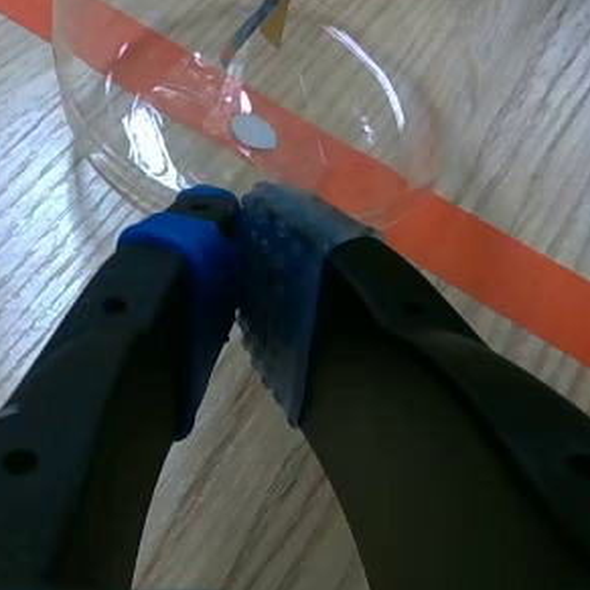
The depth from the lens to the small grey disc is 18.5 cm.
